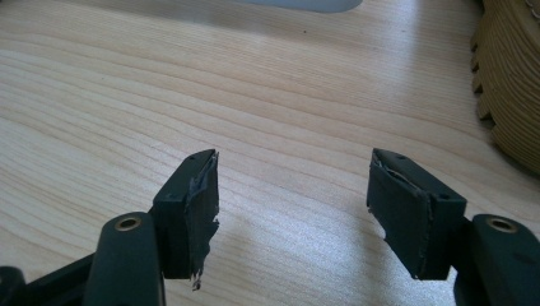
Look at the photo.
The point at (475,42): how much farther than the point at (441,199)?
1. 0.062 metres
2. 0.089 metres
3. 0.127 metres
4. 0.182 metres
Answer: 2
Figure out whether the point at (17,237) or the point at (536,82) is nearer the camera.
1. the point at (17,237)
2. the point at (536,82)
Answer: 2
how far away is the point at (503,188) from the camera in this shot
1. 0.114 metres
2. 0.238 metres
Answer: 1
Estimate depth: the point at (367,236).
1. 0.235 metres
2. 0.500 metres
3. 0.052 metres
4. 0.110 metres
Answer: 4
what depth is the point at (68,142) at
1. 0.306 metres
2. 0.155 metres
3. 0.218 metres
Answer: 2
